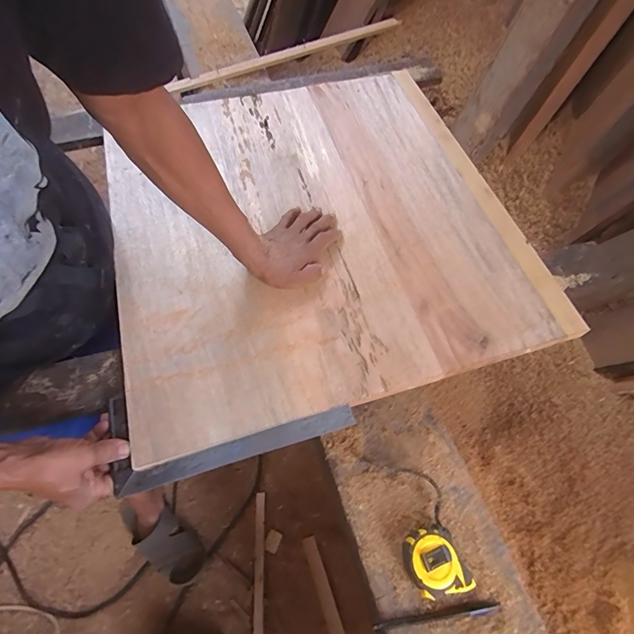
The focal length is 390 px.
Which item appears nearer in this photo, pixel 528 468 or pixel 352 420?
pixel 352 420

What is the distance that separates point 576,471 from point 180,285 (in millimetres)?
895

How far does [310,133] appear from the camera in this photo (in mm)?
751

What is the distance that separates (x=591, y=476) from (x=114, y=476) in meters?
0.912

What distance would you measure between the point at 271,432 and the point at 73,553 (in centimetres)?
87.1

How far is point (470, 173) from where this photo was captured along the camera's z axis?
2.336ft

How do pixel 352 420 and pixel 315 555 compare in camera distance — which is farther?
pixel 315 555

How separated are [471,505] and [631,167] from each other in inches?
31.42

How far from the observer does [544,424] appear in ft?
2.852

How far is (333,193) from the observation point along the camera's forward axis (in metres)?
0.680

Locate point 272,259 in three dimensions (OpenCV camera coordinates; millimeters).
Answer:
(-64, -84, 561)

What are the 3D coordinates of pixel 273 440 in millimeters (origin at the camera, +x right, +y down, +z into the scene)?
(-55, 156, 488)

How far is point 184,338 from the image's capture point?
0.548 metres

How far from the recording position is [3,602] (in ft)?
3.078

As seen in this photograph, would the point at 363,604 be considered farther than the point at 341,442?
Yes

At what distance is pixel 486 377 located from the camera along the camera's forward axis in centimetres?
94.6

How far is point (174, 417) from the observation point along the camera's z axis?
19.49 inches

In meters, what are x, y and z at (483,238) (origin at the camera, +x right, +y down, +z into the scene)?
(0.278, -0.132, 0.645)

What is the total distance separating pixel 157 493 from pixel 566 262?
1.063m

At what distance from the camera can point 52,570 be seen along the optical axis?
0.965 m

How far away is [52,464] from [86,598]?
2.582ft

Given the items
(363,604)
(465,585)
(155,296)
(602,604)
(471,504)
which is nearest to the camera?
(465,585)

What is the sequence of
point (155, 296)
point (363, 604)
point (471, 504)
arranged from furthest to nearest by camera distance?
point (363, 604) → point (155, 296) → point (471, 504)
